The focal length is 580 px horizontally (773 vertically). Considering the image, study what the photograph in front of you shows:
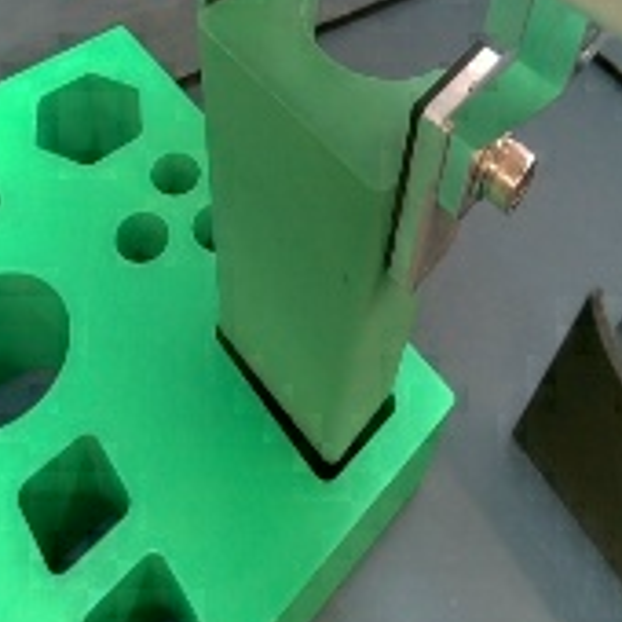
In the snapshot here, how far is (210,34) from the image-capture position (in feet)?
0.428

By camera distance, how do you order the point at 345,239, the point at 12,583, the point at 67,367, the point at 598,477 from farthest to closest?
the point at 598,477, the point at 67,367, the point at 12,583, the point at 345,239

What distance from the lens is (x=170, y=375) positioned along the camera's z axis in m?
0.206

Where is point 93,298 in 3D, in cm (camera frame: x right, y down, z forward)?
(-8.5, -0.4, 21.8)

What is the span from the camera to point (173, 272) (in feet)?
0.750

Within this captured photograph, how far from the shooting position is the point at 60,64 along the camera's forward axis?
284mm

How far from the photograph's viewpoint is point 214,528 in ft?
0.598

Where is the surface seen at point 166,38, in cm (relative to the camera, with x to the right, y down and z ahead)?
(-9.2, -13.0, 35.4)

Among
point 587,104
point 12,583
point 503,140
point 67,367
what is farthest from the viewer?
point 587,104

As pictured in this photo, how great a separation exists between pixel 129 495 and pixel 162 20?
25.1 centimetres

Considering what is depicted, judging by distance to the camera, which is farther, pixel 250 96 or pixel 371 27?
pixel 371 27

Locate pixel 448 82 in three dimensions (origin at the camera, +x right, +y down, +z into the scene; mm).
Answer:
(26, -33, 109)

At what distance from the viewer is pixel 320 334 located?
6.05 inches

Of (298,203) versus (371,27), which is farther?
(371,27)

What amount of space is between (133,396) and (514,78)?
0.149m

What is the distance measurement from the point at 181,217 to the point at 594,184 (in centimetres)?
26.2

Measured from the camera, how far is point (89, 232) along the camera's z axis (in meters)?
0.233

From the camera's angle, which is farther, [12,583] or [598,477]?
[598,477]

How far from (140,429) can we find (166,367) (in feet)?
0.067

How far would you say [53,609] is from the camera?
165 mm

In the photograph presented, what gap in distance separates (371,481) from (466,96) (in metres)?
0.116

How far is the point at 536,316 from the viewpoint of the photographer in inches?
12.06

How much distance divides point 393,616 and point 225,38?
17.3cm
